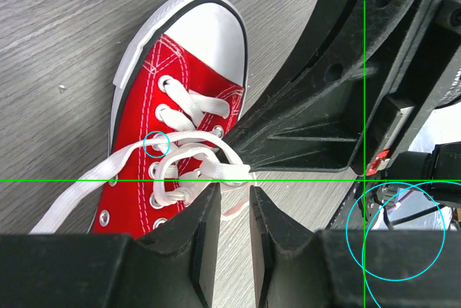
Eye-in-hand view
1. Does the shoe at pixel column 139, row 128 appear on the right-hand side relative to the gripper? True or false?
False
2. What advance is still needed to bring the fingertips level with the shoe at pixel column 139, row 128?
Approx. 22mm
